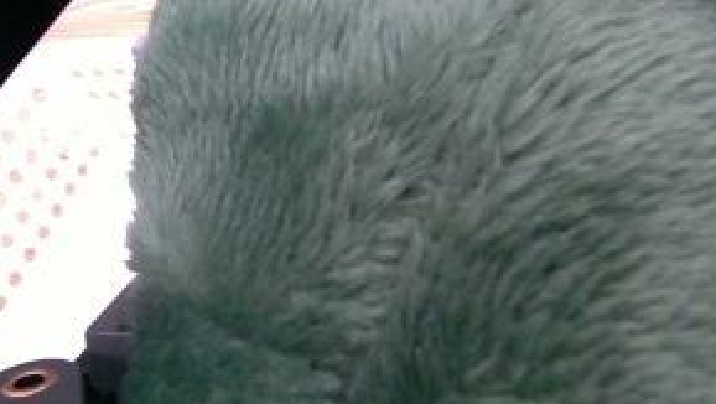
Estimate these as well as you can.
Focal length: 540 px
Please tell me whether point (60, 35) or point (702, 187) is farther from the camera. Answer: point (60, 35)
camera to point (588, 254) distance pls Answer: 4.9 centimeters
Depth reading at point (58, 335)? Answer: 28.9 centimeters
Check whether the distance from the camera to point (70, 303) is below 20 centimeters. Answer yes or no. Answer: no
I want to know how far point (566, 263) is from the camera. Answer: 5.0 centimeters
